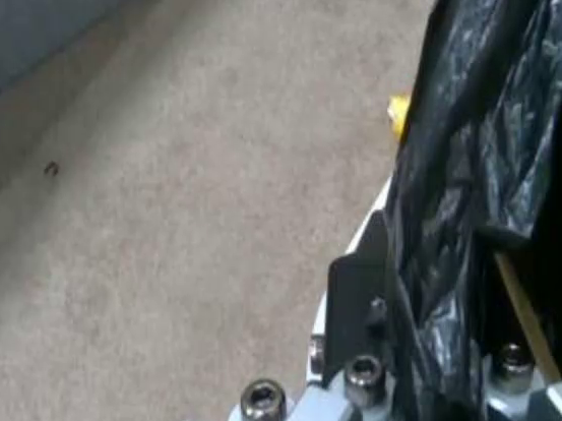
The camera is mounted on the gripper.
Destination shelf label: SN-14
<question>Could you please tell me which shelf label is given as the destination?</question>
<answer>SN-14</answer>
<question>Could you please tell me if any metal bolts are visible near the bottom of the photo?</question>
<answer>Yes, metal bolts are visible near the bottom.</answer>
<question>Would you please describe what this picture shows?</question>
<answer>The picture shows a beige, speckled floor-like surface seen from above, with shiny black plastic and metal bolts on the right and a small yellow object partly hidden behind the plastic.</answer>
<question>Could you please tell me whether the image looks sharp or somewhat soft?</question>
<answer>The image looks somewhat soft and slightly blurry.</answer>
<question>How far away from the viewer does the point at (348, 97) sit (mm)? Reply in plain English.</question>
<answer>The depth is 549 mm.</answer>
